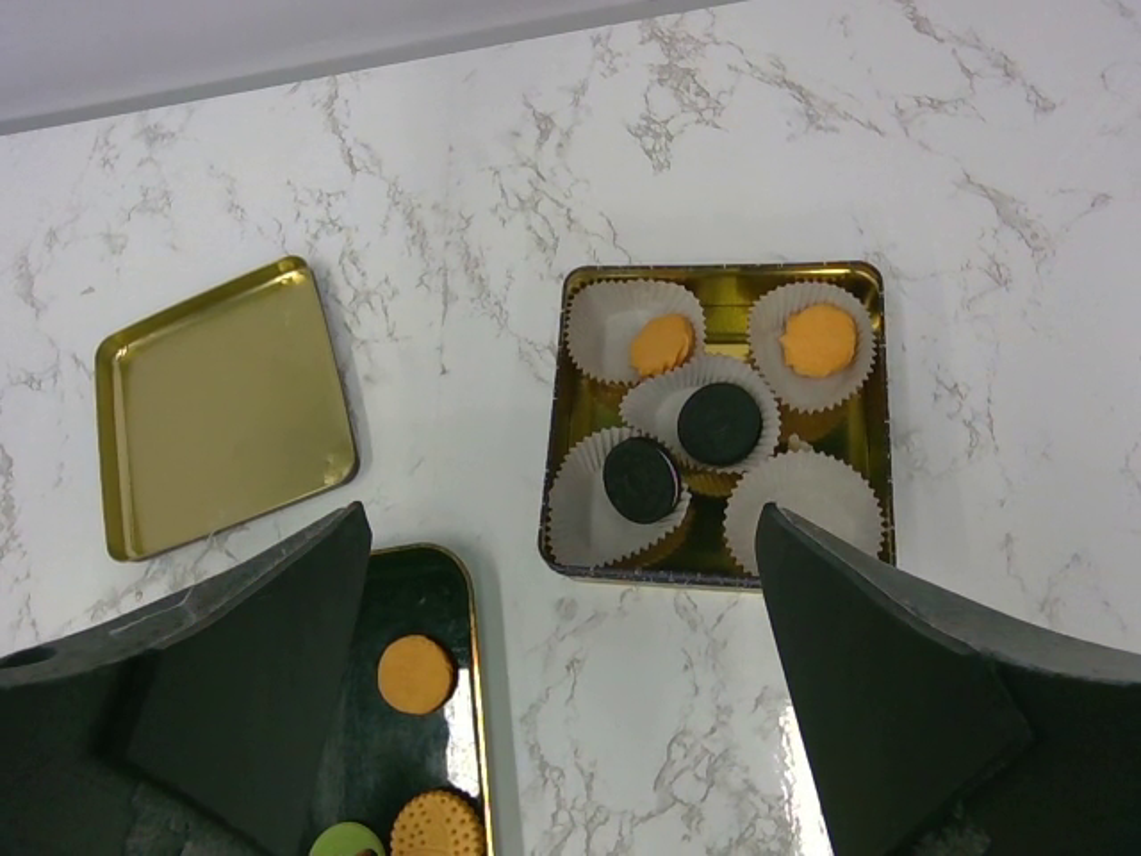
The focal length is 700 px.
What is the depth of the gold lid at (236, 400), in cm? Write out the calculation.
Physical size ≈ 17.4 cm
Endpoints: (99, 451), (335, 364)
Size in pixels = √((335 - 99)² + (451 - 364)²) = 252 px
Depth = focal length · physical size / size in pixels = 700 · 17.4 / 252 = 48.3 cm
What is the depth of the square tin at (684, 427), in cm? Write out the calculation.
Physical size ≈ 17.3 cm
Endpoints: (551, 430), (888, 424)
Size in pixels = √((888 - 551)² + (430 - 424)²) = 337 px
Depth = focal length · physical size / size in pixels = 700 · 17.3 / 337 = 35.9 cm
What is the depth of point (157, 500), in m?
0.465
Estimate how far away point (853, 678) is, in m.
0.099
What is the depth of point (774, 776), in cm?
34.5
